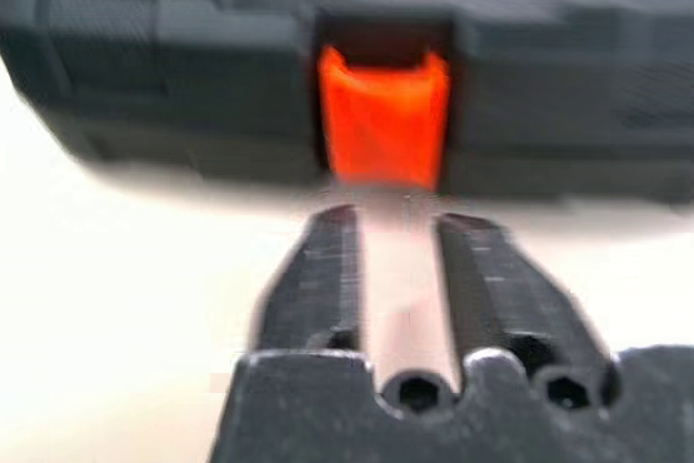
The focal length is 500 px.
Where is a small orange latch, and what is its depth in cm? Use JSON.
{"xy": [385, 115], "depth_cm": 11.5}
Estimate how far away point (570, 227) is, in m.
0.144
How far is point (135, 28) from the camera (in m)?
0.121
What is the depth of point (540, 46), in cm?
11.1
